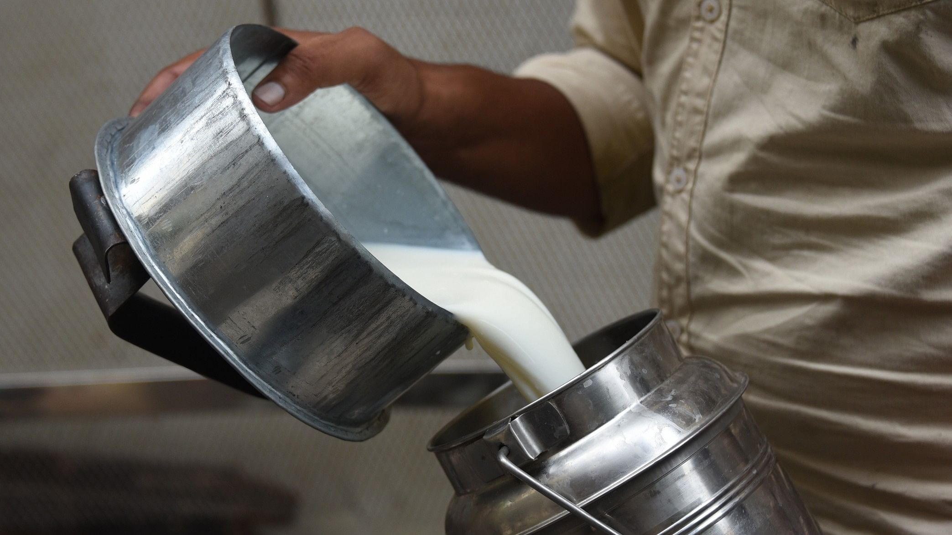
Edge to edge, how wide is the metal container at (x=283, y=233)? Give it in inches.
8.6in.

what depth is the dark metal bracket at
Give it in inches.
26.0in.

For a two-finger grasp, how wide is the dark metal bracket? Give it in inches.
1.3in.

